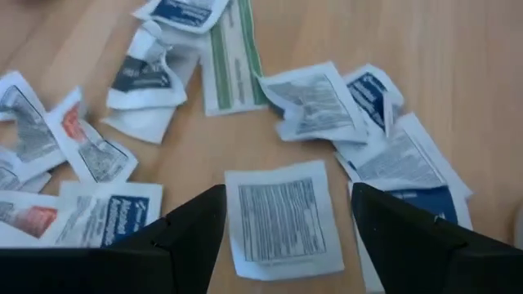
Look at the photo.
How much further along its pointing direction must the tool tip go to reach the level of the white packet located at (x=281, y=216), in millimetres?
9 millimetres.
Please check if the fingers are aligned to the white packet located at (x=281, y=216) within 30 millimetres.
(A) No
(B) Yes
B
